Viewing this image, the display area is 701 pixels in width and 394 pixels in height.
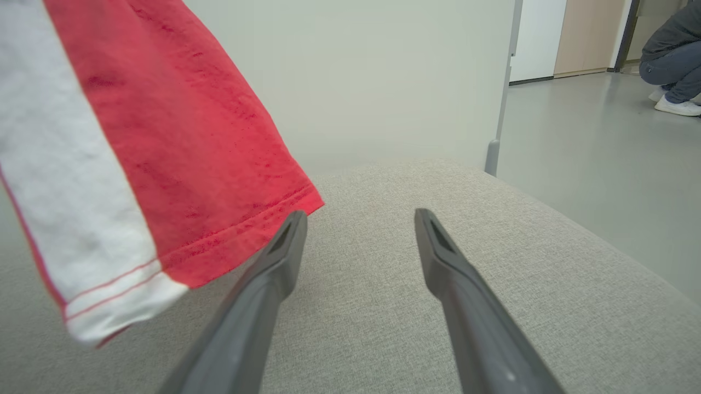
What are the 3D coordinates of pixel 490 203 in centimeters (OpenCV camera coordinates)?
(19.1, 0.9, 36.5)

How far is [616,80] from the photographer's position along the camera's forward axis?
9.916ft

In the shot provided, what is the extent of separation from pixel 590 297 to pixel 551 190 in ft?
4.444

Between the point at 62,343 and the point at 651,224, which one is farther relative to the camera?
the point at 651,224

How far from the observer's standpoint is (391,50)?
2.358ft

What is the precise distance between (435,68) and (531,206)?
56.6cm

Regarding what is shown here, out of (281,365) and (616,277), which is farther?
(616,277)

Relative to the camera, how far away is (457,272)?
78 mm

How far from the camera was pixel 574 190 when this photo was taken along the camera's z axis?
1301mm

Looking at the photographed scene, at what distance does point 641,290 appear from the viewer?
0.231 meters

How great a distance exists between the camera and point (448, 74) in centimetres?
78.8

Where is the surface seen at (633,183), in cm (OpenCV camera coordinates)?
(132.8, -6.5, 120.5)

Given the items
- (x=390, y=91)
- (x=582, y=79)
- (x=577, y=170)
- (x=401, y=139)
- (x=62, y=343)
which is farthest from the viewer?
(x=582, y=79)

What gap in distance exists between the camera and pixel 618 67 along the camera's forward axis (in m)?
3.401

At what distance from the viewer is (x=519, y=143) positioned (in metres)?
1.824

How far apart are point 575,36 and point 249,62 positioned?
4.166m

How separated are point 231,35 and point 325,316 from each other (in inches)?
26.11
